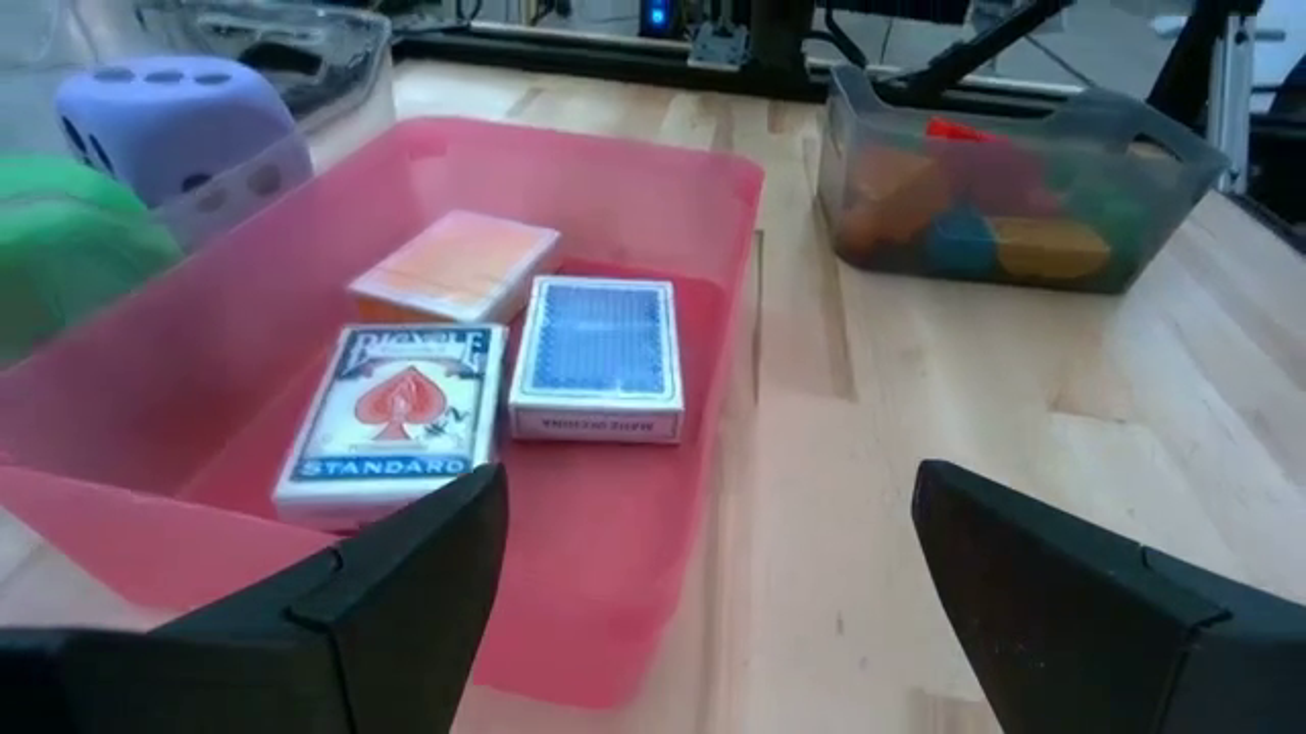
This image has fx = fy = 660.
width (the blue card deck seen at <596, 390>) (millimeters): 64
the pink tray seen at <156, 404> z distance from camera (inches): 8
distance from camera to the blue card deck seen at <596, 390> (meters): 0.25
